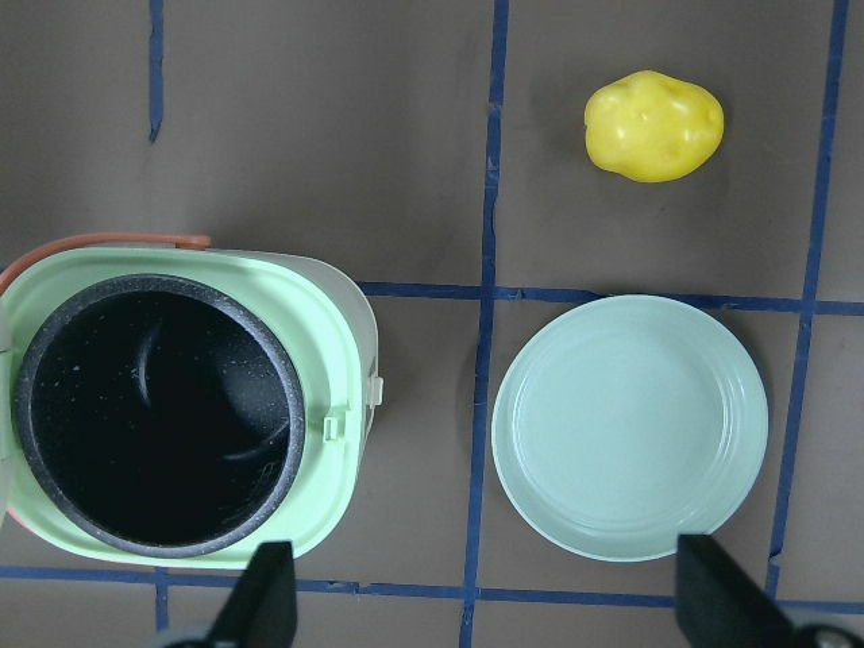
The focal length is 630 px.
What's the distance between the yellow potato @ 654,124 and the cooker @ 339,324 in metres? about 0.248 metres
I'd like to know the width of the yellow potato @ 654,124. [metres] about 0.091 metres
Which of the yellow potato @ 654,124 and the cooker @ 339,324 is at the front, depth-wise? the cooker
